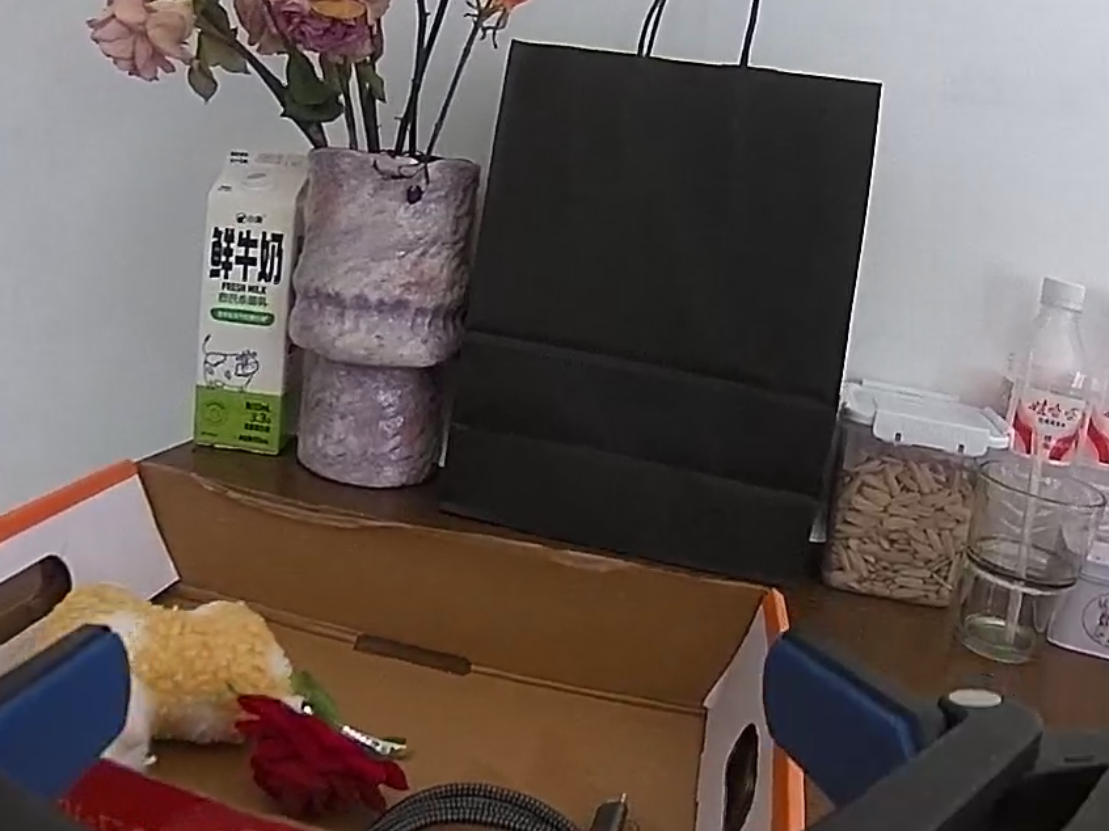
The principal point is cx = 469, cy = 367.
**Question:** in camera coordinates (x right, y down, z forward), what is the position of the yellow plush toy? use millimetres.
**Answer:** (-100, 96, 353)

